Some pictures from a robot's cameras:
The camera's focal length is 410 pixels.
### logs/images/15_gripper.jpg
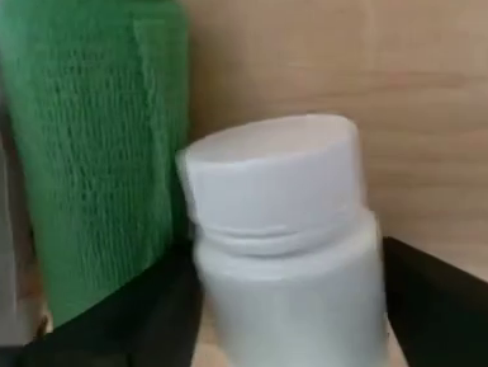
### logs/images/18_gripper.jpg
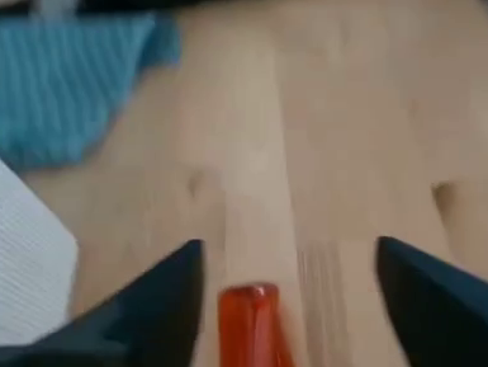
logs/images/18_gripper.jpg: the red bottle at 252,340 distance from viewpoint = 8.7 inches.
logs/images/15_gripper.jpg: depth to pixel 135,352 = 2.4 inches.
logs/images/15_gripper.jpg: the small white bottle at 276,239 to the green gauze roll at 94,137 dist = 1.7 inches.
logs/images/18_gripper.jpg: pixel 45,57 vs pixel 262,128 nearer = Pixel 262,128.
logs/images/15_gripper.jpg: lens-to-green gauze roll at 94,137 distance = 3.4 inches.
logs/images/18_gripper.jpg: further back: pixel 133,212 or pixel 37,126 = Pixel 37,126.
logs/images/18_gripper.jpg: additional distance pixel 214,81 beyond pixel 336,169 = 2.9 inches.
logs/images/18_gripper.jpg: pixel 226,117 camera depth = 13.4 inches.
